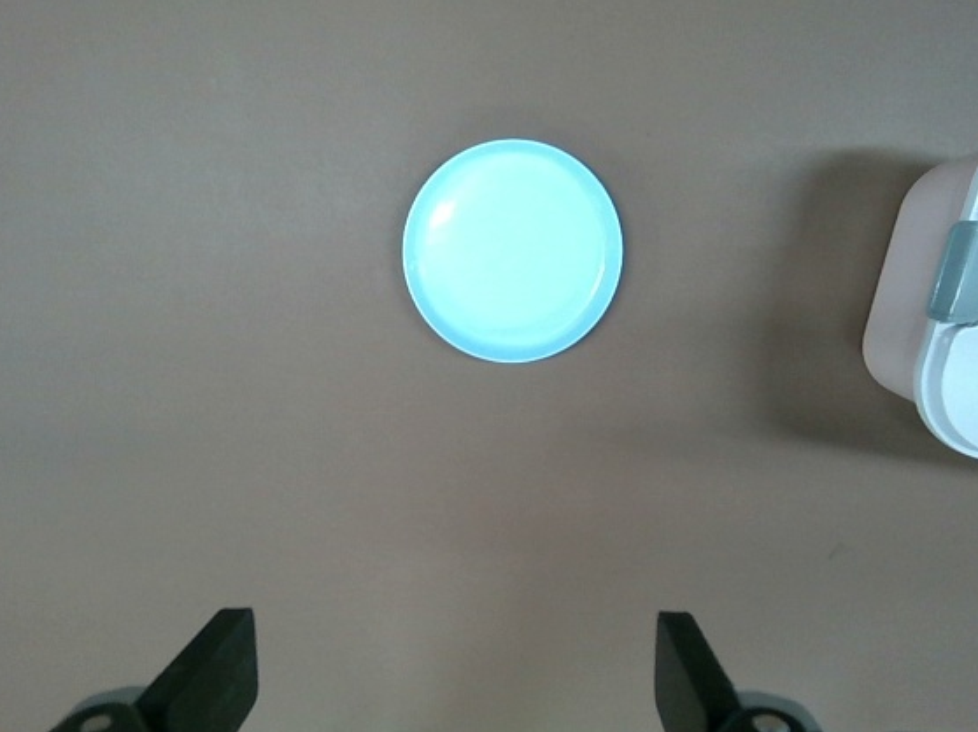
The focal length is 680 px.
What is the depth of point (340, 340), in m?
0.612
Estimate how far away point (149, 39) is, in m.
0.563
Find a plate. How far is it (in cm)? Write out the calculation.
Position in the image: (514, 228)
Opposite edges: (512, 140), (512, 361)
Apparent span = 361 - 140 = 221 px
True span: about 18.4 cm
Depth = focal length * true span / apparent span = 680 * 18.4 / 221 = 56.6 cm
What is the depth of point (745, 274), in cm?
58.9
